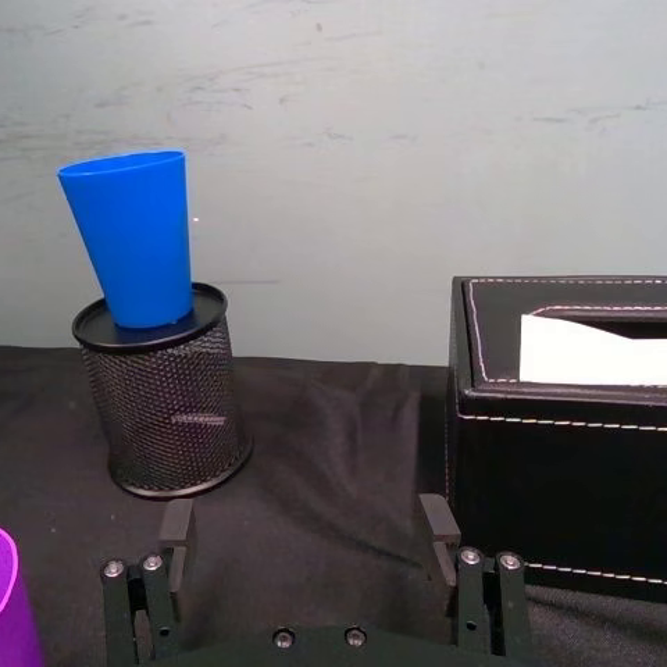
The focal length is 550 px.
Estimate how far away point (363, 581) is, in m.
0.241
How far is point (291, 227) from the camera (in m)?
0.701
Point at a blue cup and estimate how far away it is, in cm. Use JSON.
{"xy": [125, 200], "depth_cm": 24.7}
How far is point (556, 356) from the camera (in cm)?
21.8
